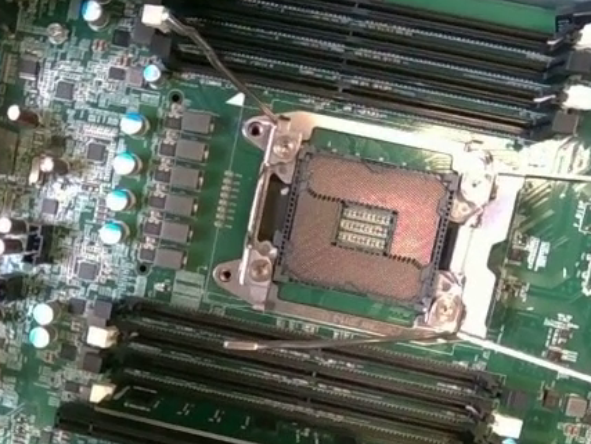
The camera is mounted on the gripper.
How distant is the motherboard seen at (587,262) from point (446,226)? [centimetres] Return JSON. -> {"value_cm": 5}
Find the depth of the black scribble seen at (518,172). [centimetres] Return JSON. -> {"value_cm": null}
